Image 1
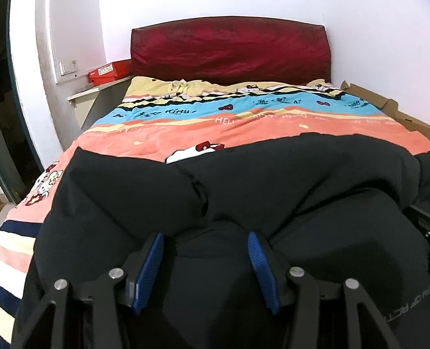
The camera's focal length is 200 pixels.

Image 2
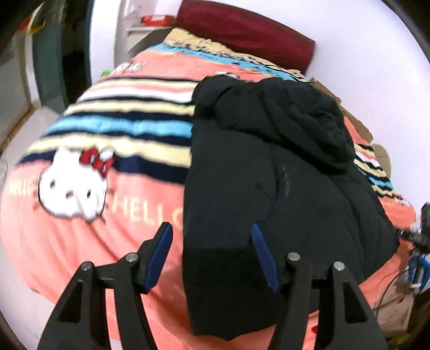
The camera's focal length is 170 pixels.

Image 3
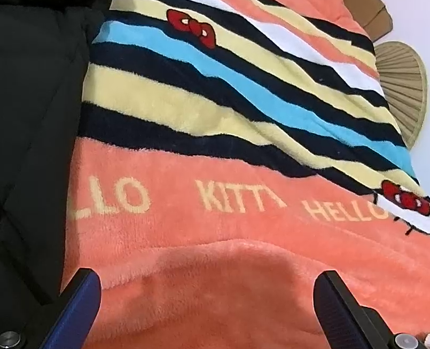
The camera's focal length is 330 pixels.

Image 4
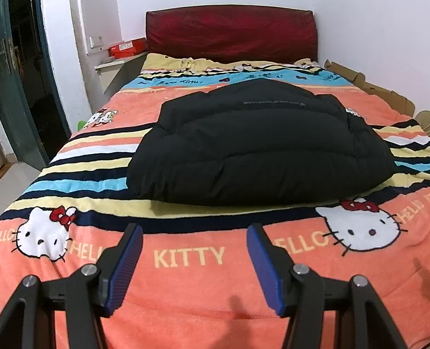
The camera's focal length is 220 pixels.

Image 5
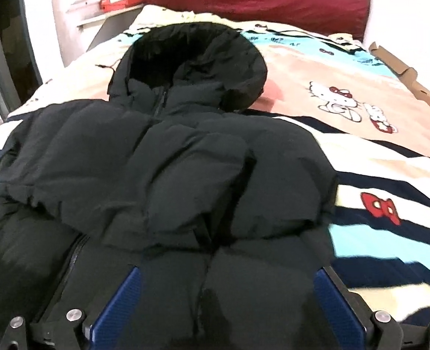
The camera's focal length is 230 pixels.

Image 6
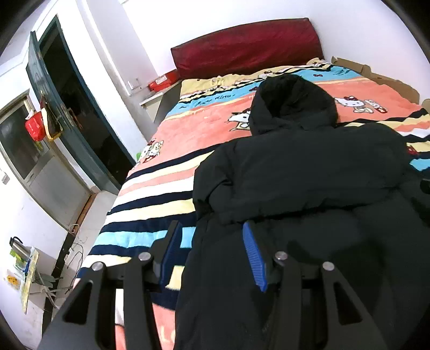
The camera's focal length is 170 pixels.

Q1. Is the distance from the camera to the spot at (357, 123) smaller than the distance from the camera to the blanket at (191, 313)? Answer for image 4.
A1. no

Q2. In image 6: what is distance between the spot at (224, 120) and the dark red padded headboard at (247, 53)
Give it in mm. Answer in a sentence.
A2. The dark red padded headboard at (247, 53) lies at a distance from the spot at (224, 120) of about 1050 millimetres.

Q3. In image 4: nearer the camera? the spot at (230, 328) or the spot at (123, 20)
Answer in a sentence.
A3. Checking the spot at (230, 328) against the spot at (123, 20), the one with less depth is the spot at (230, 328).

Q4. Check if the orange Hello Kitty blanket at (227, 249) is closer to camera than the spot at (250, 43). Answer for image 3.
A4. yes

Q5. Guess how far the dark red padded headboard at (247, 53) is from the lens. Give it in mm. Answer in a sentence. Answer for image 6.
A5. The distance from the camera to the dark red padded headboard at (247, 53) is 1125 millimetres.

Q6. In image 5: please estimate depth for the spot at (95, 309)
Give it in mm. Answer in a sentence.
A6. In camera coordinates, the spot at (95, 309) has a depth of 66 millimetres.

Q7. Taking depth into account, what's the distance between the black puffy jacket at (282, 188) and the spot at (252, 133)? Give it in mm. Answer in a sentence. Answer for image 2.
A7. The black puffy jacket at (282, 188) and the spot at (252, 133) are 128 millimetres apart.

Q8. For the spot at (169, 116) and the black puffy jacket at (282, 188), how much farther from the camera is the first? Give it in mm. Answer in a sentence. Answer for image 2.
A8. Subtracting the depth of the black puffy jacket at (282, 188) from that of the spot at (169, 116) gives 136 millimetres.

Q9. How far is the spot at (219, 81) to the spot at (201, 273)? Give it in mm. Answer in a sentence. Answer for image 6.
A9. Going straight from the spot at (219, 81) to the spot at (201, 273) covers 1447 millimetres.

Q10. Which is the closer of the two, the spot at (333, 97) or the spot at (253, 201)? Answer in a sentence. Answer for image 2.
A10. Depth-wise, of the spot at (333, 97) and the spot at (253, 201), the nearer is the spot at (253, 201).

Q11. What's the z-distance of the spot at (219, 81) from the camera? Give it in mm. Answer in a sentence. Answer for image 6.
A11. Seen from the camera, the spot at (219, 81) lies at a depth of 1250 millimetres.

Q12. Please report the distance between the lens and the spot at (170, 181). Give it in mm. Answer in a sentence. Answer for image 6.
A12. From where the picture was taken, the spot at (170, 181) is about 463 millimetres away.

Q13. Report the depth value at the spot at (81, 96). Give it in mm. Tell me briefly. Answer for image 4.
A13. The camera depth at the spot at (81, 96) is 1182 millimetres.

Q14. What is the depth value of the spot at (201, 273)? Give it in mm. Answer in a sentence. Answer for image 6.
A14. Along the camera's viewing axis, the spot at (201, 273) is 194 millimetres out.

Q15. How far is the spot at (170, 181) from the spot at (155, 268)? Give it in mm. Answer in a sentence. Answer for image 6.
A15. The distance from the spot at (170, 181) to the spot at (155, 268) is 408 millimetres.

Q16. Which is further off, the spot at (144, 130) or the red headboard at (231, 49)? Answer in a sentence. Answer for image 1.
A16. Out of the spot at (144, 130) and the red headboard at (231, 49), the one further from the camera is the red headboard at (231, 49).

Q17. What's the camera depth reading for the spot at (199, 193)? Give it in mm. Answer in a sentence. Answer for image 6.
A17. Seen from the camera, the spot at (199, 193) lies at a depth of 291 millimetres.

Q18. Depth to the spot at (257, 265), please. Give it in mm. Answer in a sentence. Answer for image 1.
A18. The spot at (257, 265) appears at a camera distance of 91 millimetres.

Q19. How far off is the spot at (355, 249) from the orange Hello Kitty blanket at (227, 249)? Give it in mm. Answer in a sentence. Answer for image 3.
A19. distance from the orange Hello Kitty blanket at (227, 249) to the spot at (355, 249) is roughly 121 millimetres

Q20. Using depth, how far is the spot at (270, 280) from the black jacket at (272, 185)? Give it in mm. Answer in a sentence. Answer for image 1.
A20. From the spot at (270, 280) to the black jacket at (272, 185) it is 68 millimetres.

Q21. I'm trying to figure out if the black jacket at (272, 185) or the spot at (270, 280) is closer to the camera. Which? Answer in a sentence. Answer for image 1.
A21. Measured from the camera, the closer of the black jacket at (272, 185) and the spot at (270, 280) is the spot at (270, 280).

